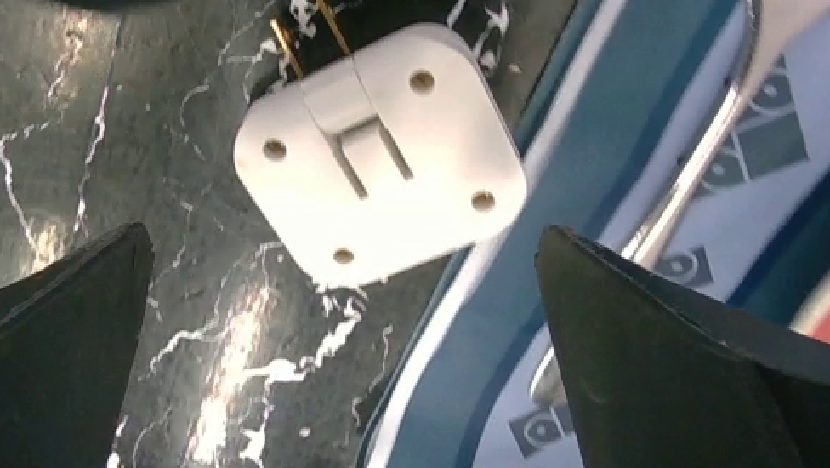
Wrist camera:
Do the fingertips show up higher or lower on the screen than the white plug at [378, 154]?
lower

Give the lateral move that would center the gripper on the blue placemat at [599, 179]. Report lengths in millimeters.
right: 68 millimeters

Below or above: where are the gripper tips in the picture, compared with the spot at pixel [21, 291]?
above

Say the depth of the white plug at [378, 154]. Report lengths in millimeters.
roughly 164 millimeters

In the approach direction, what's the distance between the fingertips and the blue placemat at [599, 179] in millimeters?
roughly 27 millimeters

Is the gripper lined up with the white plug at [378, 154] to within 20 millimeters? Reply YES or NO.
YES

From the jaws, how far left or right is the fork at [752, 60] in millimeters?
right: 99 millimeters

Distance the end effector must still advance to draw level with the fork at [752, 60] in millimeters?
roughly 38 millimeters

